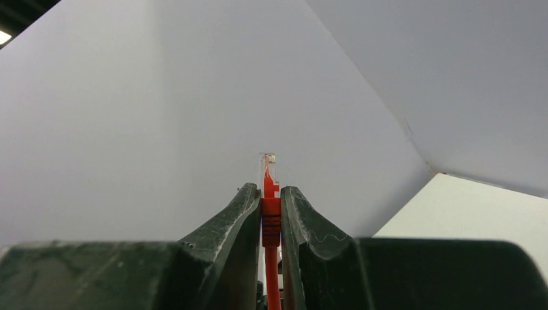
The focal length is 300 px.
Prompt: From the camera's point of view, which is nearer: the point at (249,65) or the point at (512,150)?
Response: The point at (512,150)

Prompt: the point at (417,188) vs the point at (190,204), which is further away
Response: The point at (417,188)

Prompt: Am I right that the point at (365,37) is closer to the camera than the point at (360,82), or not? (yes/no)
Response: Yes

